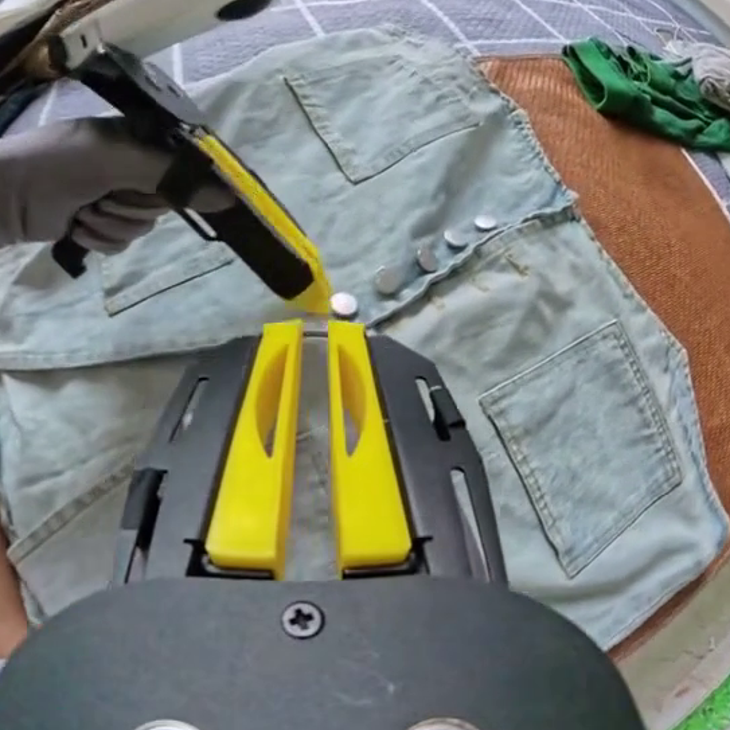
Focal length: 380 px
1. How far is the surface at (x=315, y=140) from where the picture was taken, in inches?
approx. 16.3 inches
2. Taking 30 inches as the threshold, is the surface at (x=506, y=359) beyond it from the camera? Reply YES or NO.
NO
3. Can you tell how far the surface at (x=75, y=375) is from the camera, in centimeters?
approx. 32.4 centimeters
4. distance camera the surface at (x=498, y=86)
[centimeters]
approx. 49.0 centimeters
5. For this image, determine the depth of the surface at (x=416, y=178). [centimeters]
approx. 40.4 centimeters
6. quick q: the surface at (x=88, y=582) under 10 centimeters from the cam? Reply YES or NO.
NO
